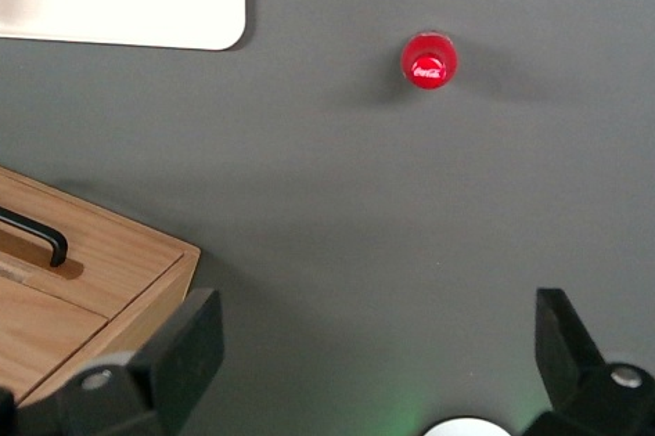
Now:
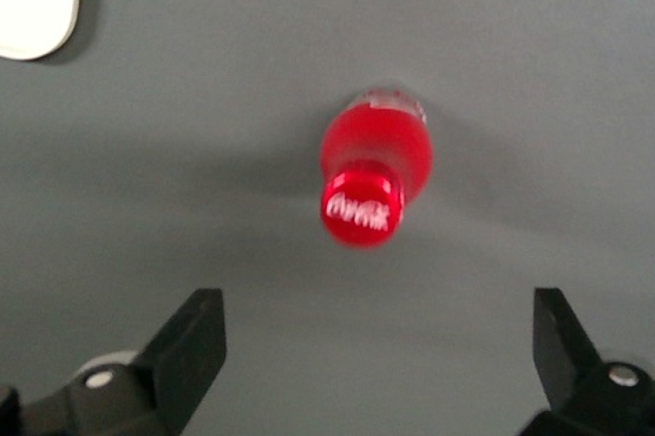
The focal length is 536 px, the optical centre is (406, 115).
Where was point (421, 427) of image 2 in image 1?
[478, 230]
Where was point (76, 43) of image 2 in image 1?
[246, 34]
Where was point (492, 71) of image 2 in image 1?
[486, 11]
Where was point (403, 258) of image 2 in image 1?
[451, 130]
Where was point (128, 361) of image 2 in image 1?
on the gripper
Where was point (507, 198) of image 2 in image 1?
[507, 85]
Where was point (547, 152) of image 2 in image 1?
[527, 54]
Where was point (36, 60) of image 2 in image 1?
[227, 49]
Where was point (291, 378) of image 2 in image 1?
[397, 212]
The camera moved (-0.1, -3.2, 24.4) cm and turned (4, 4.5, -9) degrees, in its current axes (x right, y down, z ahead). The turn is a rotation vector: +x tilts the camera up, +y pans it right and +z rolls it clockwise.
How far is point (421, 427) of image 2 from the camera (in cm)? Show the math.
In image 1: (478, 230)
Lens distortion: small
Corrected for the turn = (478, 230) rotated by (-4, -4.5, 9) degrees = (415, 276)
Disparity in y = 276 - 427 = -151 px
Pixels from centre = 276 - 115 = 161 px
Depth = (focal length * move down - pixels from centre * move ahead) / disparity = (536 * (-3.2) - 161 * 24.4) / (-151) = (-1715.2 - 3928.4) / (-151) = -5643.6 / (-151) = 37.4 cm
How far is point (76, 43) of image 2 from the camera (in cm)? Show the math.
In image 1: (246, 34)
Lens distortion: small
Corrected for the turn = (246, 34) rotated by (-4, -4.5, 9) degrees = (213, 43)
Disparity in x = 213 - 76 = 137 px
Pixels from centre = 213 - 406 = -193 px
Depth = (focal length * move right - pixels from centre * move ahead) / disparity = (536 * (-0.1) - (-193) * 24.4) / 137 = (-53.6 - (-4709.2)) / 137 = 4655.6 / 137 = 34.0 cm
